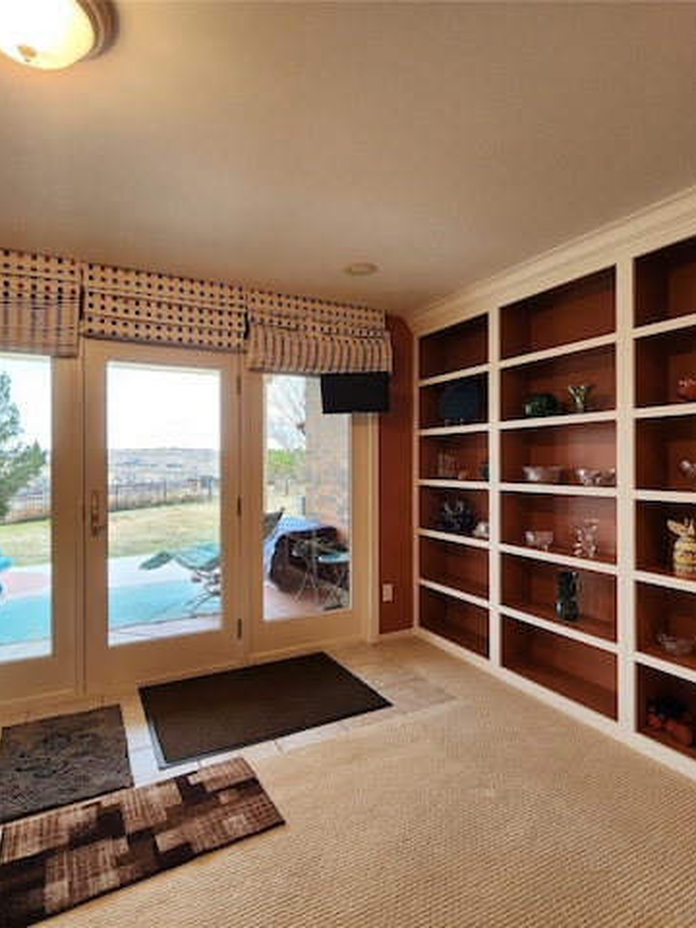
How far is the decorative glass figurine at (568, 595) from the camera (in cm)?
276.8
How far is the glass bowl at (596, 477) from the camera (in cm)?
265.4
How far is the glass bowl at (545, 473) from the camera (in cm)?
290.4
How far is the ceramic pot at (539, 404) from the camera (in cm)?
289.1
